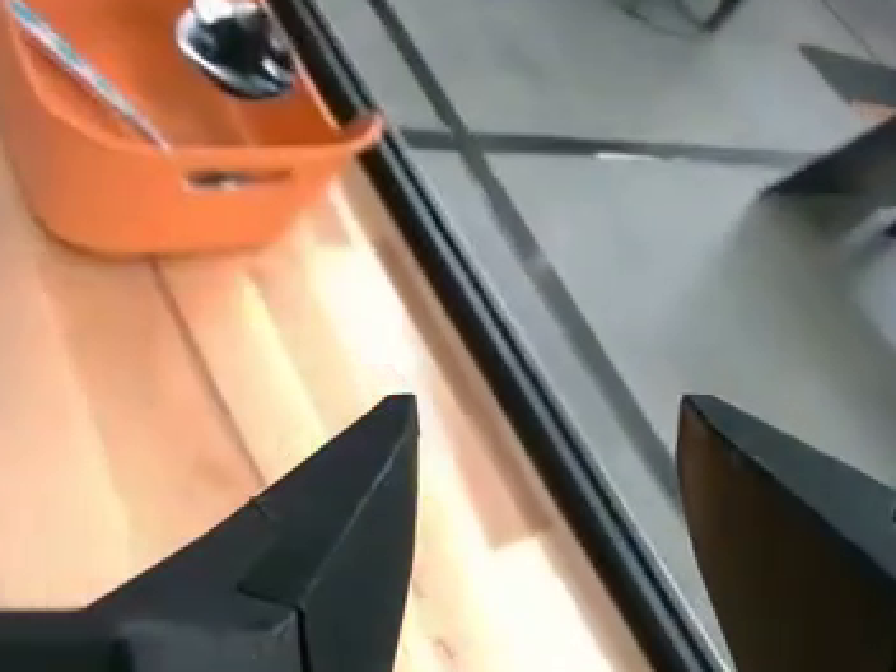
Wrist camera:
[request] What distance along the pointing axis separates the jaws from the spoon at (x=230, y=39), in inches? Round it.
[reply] 10 in along the approach axis.
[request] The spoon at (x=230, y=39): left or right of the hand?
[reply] For the spoon at (x=230, y=39), it's left.
